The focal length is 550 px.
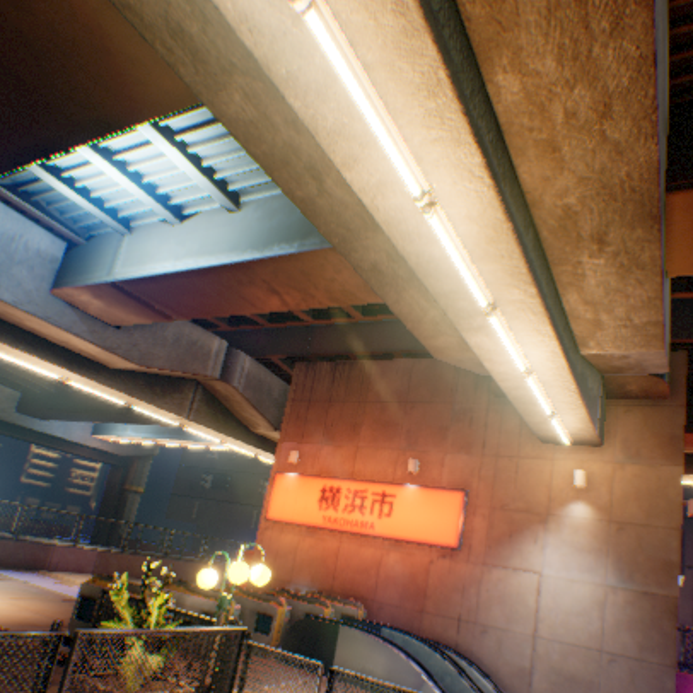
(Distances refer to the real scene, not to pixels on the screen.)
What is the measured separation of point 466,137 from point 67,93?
5.79 m

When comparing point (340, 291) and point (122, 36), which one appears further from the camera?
point (340, 291)

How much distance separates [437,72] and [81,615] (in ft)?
33.3

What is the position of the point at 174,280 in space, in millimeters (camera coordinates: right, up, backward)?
(-3872, 1390, -12886)

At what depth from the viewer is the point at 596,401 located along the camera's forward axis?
1266 centimetres

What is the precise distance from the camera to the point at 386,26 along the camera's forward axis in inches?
178

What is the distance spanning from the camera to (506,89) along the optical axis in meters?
5.54

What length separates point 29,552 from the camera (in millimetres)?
18789

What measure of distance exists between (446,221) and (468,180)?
0.70 m

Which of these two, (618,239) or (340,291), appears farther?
(340,291)

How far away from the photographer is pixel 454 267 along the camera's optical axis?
733 centimetres

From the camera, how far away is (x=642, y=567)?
11935 mm

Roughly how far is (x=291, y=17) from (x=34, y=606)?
518 inches

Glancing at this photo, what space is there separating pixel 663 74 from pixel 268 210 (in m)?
7.28

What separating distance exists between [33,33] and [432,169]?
5.22 meters

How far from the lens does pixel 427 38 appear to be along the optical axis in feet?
14.9

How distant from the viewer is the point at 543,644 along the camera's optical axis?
40.1 ft

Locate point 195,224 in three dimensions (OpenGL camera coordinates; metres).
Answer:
(-3.33, 2.60, -12.78)

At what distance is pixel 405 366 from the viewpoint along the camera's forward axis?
1759 centimetres

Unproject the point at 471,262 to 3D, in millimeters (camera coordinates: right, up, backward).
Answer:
(1611, 1024, -7129)

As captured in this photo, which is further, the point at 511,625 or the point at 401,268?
the point at 511,625

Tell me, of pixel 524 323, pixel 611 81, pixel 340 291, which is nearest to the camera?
pixel 611 81

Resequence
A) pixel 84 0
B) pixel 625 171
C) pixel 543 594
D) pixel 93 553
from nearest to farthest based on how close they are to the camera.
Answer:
1. pixel 625 171
2. pixel 84 0
3. pixel 543 594
4. pixel 93 553
